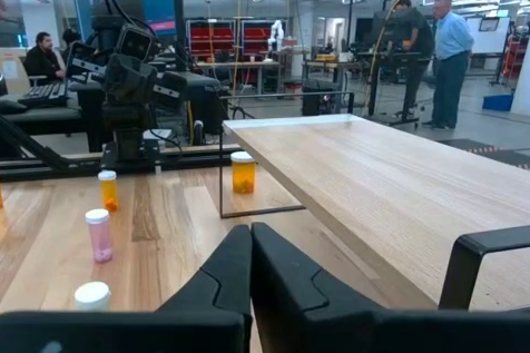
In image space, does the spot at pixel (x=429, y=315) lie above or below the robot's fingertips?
Below.

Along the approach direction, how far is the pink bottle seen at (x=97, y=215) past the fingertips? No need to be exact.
11 inches.

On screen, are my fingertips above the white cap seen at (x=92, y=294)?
Yes.

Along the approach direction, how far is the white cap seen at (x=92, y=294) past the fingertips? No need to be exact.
5 inches.

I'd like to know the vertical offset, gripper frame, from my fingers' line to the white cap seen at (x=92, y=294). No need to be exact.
5 inches down.

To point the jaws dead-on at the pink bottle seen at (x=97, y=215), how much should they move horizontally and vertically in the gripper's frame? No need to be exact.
6 inches to the left, 5 inches down.

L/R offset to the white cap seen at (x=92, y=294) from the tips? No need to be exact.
4 inches to the left.

